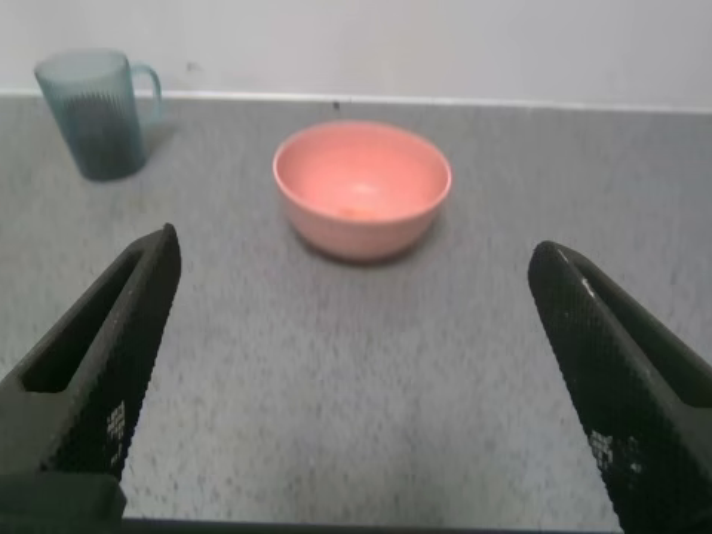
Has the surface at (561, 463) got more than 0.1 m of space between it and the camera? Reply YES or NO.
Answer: YES
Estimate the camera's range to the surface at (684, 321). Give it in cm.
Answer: about 40.4 cm
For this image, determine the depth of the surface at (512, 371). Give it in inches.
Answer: about 13.9 in
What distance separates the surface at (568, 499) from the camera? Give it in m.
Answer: about 0.289 m
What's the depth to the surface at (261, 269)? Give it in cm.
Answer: about 40.9 cm
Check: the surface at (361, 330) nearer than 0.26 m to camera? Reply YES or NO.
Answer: NO
